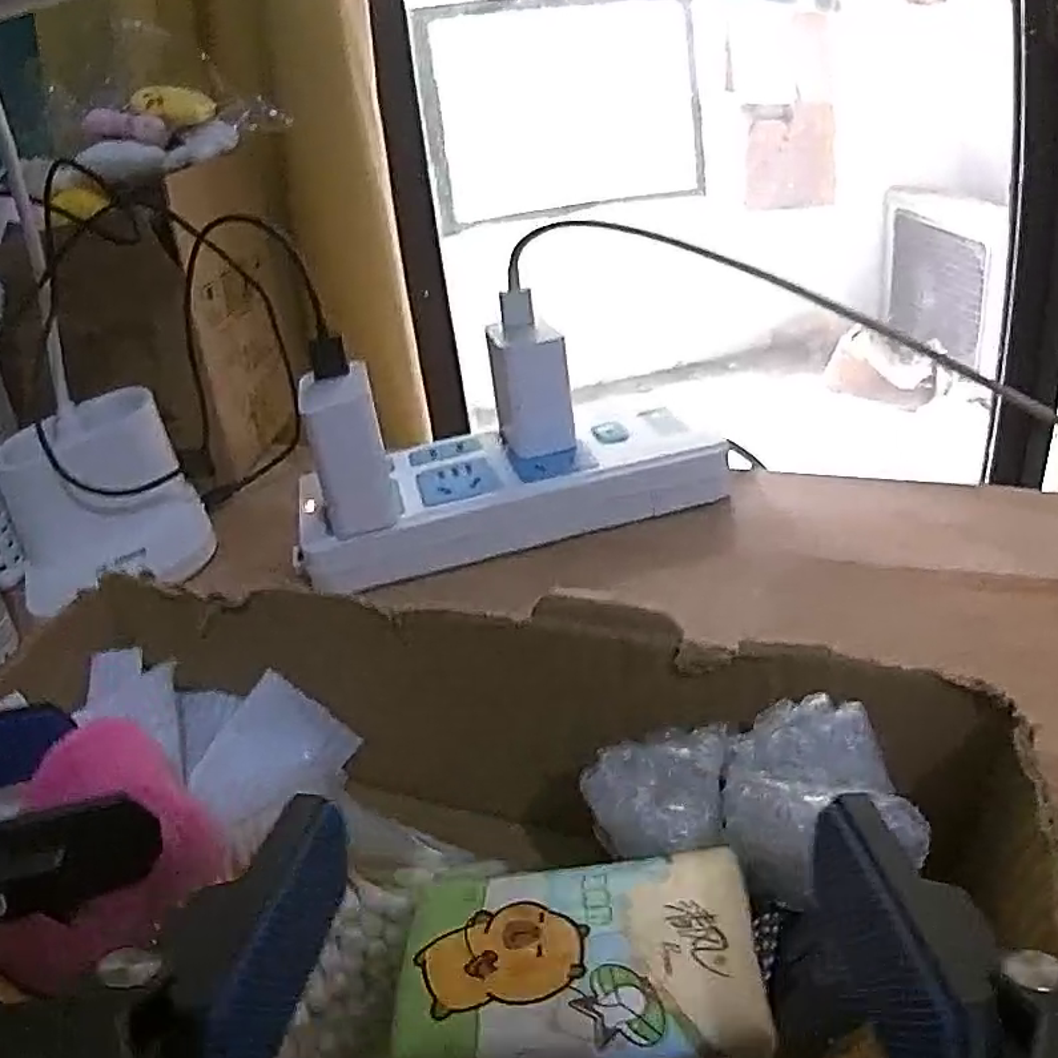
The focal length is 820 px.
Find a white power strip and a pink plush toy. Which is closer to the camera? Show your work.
White power strip: at (469, 499), depth ≈ 33.6 cm
Pink plush toy: at (107, 757), depth ≈ 16.5 cm
Depths: 16.5 < 33.6
Closer: pink plush toy
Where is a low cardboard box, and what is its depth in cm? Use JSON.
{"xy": [475, 715], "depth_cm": 20.7}
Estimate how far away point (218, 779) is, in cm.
21.5
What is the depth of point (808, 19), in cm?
128.1
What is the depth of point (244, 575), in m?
0.357
